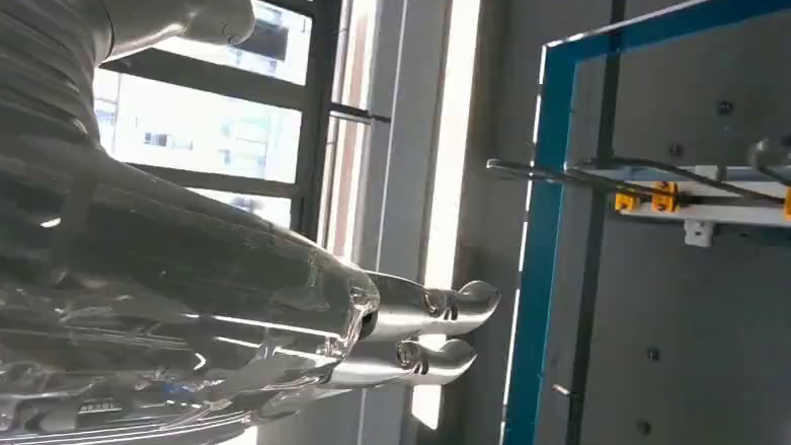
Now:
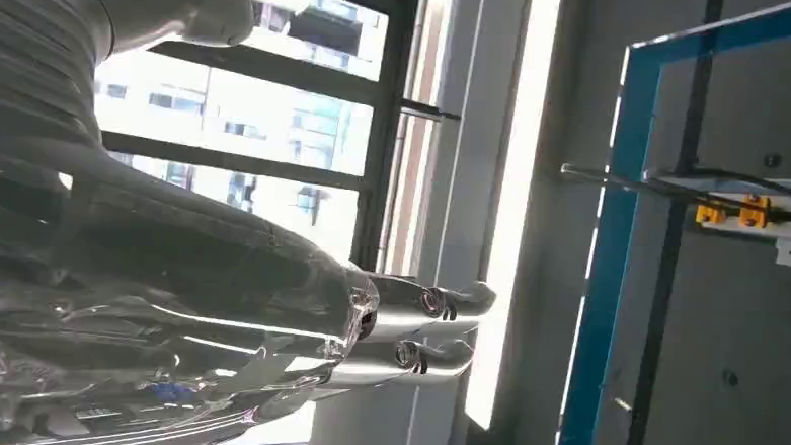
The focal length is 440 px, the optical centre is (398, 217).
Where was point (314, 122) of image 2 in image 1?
[243, 129]
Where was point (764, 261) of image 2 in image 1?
[675, 242]
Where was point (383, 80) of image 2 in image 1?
[310, 84]
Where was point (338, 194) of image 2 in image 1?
[271, 202]
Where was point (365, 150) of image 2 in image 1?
[296, 156]
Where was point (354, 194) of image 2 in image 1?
[288, 201]
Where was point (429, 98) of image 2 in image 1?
[359, 101]
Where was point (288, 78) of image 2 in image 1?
[208, 83]
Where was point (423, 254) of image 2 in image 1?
[362, 256]
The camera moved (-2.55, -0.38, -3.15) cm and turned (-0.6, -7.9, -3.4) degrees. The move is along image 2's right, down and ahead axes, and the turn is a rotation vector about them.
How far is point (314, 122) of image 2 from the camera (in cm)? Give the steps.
Match in image 1: (243, 129)
Lens distortion: small
Without the rotation = (243, 129) rotated by (0.6, 7.9, 3.4) degrees = (313, 121)
Parallax in x = 313 − 314 = -1 px, too small to triangulate
Estimated depth ≈ 288.8 cm
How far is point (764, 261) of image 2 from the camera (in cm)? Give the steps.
Match in image 1: (675, 242)
Lens distortion: small
Without the rotation = (675, 242) rotated by (0.6, 7.9, 3.4) degrees = (766, 260)
Parallax in x = 766 − 764 = 2 px, too small to triangulate
Estimated depth ≈ 189.6 cm
